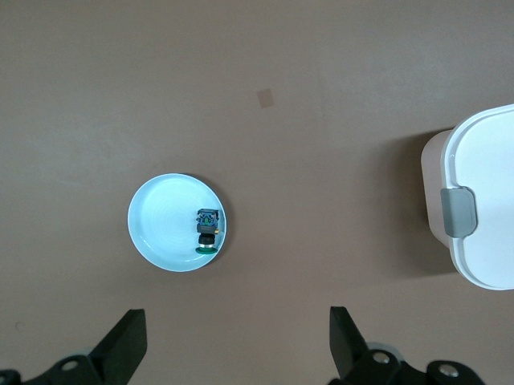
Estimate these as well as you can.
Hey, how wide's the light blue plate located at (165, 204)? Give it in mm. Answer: 184 mm
